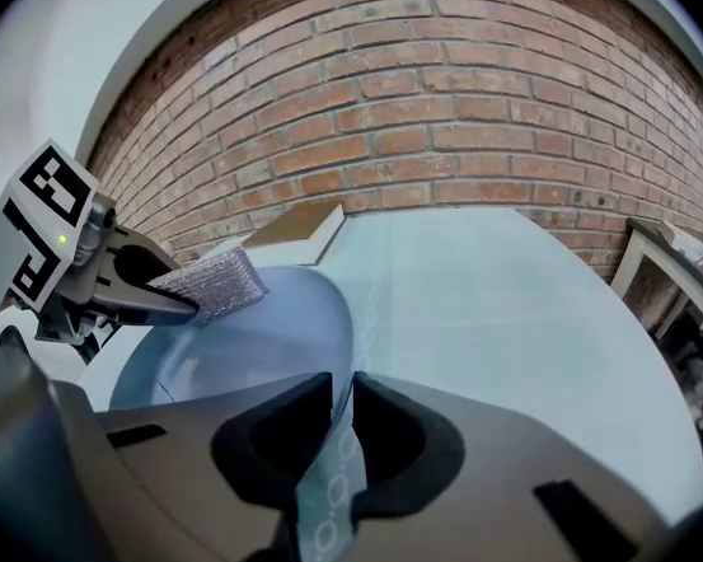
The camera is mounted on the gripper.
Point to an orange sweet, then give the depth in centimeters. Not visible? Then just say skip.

skip

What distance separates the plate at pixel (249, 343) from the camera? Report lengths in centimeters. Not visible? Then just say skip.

16.2 centimetres.

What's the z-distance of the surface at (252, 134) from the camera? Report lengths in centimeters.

36.9 centimetres.

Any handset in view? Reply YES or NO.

NO.

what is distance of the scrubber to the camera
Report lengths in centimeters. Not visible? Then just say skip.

16.0 centimetres.

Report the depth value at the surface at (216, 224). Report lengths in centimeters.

53.8 centimetres.

